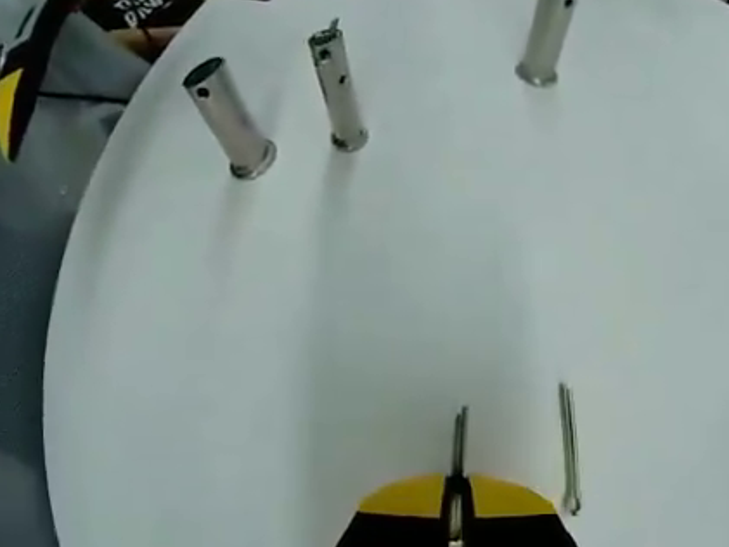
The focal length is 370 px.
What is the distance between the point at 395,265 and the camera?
14.8cm

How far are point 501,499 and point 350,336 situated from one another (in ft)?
0.27

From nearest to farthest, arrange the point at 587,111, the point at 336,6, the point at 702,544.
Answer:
1. the point at 702,544
2. the point at 587,111
3. the point at 336,6

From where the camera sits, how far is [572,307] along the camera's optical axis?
12.9 centimetres

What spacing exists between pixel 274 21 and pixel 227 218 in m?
0.20

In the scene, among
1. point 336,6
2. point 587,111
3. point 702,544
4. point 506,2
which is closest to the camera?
point 702,544

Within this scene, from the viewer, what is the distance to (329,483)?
0.12 m

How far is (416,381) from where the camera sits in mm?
130

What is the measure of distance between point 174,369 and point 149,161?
0.14m

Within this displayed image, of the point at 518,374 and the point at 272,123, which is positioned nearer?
the point at 518,374

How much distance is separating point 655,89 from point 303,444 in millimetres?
294

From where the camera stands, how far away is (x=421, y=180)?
16.2 cm

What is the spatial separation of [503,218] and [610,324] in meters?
0.06

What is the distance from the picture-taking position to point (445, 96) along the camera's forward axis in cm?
18.2

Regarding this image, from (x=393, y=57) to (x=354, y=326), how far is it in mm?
168

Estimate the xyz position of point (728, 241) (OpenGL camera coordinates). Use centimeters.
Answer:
(18.9, 2.5, -12.3)

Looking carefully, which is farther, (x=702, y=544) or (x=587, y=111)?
(x=587, y=111)

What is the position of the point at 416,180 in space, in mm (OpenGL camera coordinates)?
(22, 42, -163)

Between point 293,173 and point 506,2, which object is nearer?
point 293,173

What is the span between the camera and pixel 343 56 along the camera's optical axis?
0.420ft

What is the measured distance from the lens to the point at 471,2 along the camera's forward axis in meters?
0.23

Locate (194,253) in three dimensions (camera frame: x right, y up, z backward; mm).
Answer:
(-85, 12, -170)

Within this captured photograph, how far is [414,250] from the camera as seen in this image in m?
0.15
